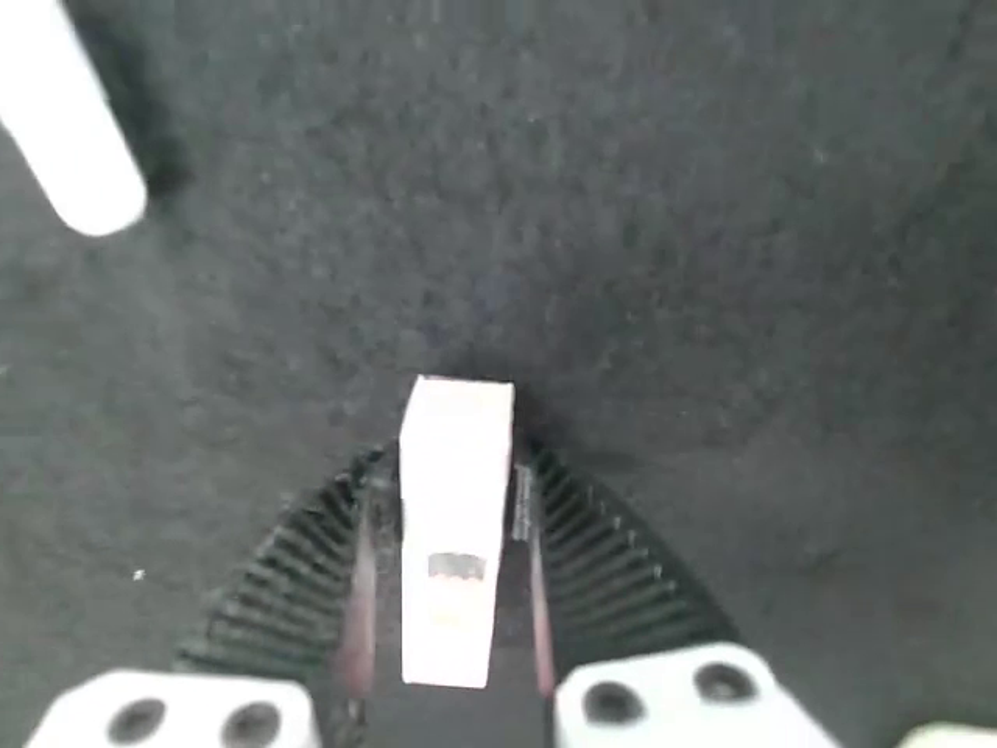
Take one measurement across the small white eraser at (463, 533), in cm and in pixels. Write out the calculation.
Physical span ≈ 1.6 cm
Edge pixels: (404, 528), (500, 537)
Span in pixels = sqrt((500 - 404)^2 + (537 - 528)^2) = 96 px
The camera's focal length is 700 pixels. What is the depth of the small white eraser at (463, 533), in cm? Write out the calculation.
Distance from the camera = focal length * physical span / span in pixels = 700 * 1.6 / 96 = 11.7 cm
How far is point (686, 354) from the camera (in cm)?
11.5
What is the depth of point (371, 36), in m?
0.095
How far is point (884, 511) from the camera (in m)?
0.128
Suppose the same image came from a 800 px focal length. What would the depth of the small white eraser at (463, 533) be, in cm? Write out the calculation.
Distance from the camera = focal length * physical span / span in pixels = 800 * 1.6 / 96 = 13.3 cm
